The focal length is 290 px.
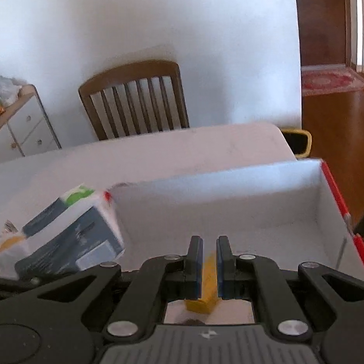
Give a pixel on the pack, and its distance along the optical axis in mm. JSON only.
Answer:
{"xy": [71, 233], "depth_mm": 220}

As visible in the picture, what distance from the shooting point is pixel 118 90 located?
47.99 inches

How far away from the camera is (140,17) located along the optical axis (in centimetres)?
108.7

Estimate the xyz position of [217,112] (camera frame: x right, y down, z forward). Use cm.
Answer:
(16.8, -33.8, 136.5)

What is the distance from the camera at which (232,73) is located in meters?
1.238

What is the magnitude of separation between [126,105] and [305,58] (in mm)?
2191

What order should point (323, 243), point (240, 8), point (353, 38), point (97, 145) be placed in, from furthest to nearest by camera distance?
point (353, 38), point (240, 8), point (97, 145), point (323, 243)

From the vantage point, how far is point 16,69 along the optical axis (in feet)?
4.001

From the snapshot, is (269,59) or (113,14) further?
(269,59)

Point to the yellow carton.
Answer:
[206,288]

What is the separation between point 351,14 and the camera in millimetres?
2160

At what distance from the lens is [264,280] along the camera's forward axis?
0.079 meters

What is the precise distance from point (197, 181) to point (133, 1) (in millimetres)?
1046

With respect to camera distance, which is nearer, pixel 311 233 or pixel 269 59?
pixel 311 233

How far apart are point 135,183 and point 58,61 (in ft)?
3.786

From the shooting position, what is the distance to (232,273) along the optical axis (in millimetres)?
95

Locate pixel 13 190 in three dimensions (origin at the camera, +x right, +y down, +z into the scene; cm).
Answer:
(-42.0, 2.5, 63.5)

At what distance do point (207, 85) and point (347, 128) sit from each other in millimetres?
1149

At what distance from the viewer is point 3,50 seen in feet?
3.769
